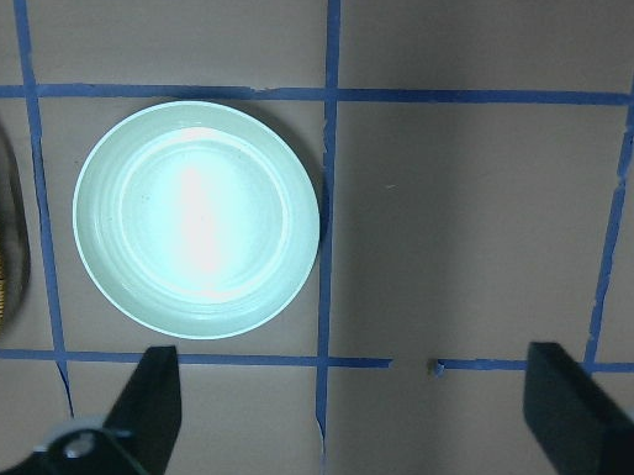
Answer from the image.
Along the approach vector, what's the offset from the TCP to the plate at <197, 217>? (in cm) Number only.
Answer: 31.6
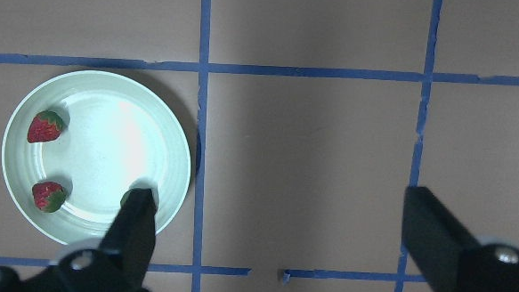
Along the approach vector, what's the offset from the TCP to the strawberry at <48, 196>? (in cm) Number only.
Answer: 25.1
